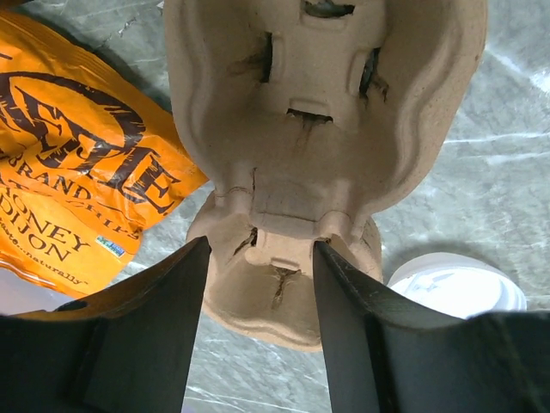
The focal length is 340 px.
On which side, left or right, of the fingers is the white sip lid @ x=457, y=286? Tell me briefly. Going by the photo, right.
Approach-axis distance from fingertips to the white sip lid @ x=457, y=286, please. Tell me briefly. Roughly 27 millimeters.
